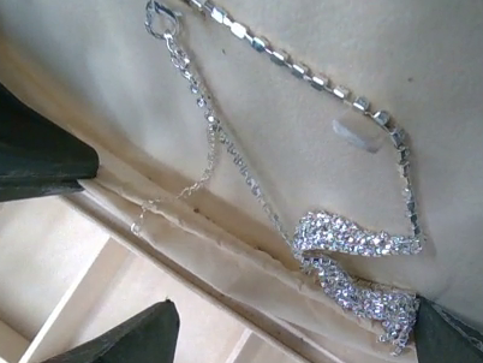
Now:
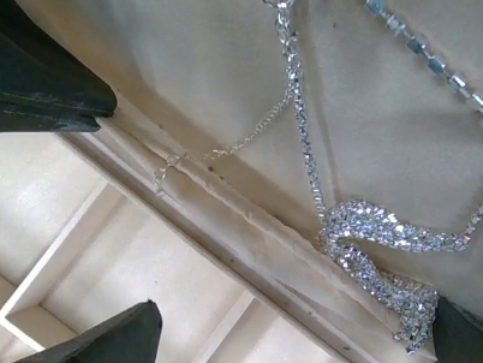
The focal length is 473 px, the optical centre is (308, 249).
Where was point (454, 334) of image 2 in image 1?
on the gripper
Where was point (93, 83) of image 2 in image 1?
moved
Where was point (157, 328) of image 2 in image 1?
on the gripper
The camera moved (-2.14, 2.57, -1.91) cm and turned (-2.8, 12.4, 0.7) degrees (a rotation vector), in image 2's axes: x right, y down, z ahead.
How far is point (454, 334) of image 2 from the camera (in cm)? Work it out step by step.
In image 1: it moves with the camera, so can't triangulate
Depth ≈ 13.2 cm
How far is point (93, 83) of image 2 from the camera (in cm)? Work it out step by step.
In image 1: it moved, so can't triangulate
Depth ≈ 13.0 cm
